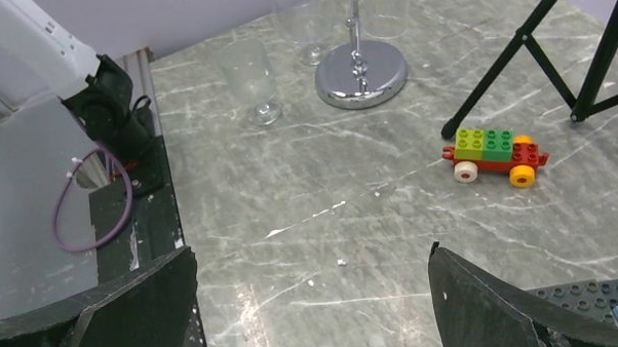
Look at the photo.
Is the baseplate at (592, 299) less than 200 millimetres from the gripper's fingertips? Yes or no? No
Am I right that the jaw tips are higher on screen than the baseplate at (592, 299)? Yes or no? Yes
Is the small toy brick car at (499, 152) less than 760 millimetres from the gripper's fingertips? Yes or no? Yes
